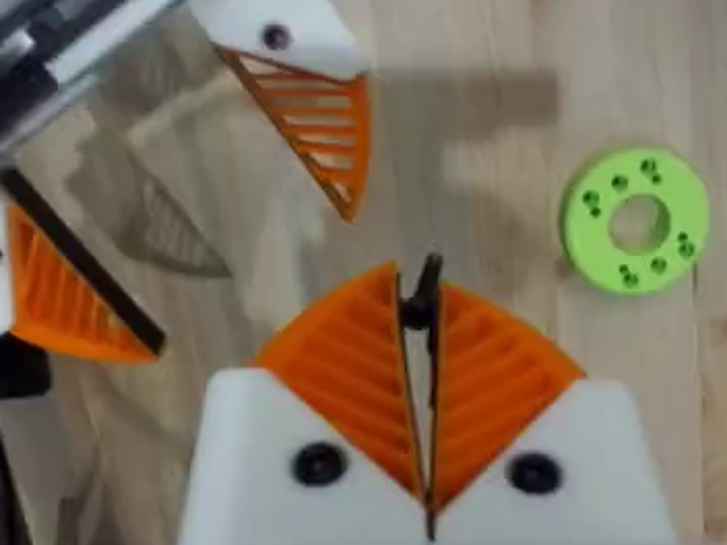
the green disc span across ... 0.088 m
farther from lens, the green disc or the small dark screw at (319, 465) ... the green disc
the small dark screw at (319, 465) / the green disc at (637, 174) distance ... 0.349 m
